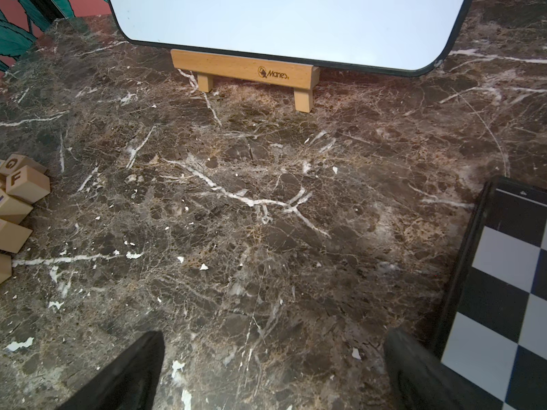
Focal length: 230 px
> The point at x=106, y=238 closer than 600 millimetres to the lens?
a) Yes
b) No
a
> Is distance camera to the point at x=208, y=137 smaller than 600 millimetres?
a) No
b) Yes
b
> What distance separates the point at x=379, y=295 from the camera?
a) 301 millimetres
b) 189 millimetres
b
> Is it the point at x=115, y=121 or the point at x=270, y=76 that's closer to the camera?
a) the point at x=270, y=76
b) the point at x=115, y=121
a
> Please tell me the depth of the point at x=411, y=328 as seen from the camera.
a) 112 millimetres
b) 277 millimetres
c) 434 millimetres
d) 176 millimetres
d
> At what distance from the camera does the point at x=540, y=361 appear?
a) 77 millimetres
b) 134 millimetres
b
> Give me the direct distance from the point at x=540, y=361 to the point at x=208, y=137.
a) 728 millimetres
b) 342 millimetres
b
